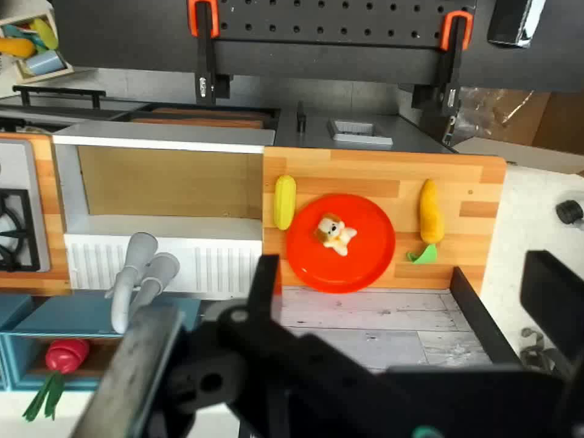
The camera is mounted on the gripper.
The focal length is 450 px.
The camera sees the small toy dog at a depth of 687 mm.
The red plate has a width of 176 mm.
